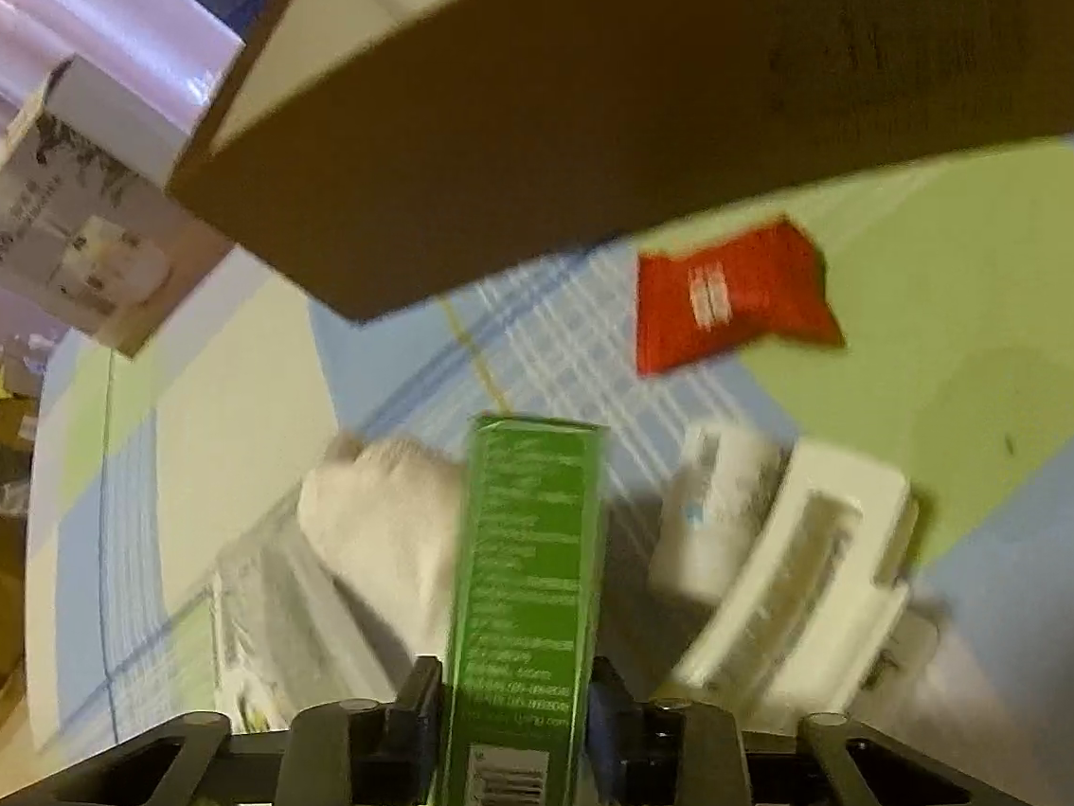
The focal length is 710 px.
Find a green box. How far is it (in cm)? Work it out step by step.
Pixel: (530, 534)
Opposite edges: (450, 638), (592, 653)
Apparent size = sqrt((592 - 450)^2 + (653 - 638)^2) = 143 px
Actual size ≈ 2.5 cm
Depth = focal length * actual size / apparent size = 710 * 2.5 / 143 = 12.4 cm
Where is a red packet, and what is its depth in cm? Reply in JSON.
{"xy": [751, 286], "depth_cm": 19.4}
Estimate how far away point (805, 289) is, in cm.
19.3
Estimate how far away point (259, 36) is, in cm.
28.4
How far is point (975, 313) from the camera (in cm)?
17.0
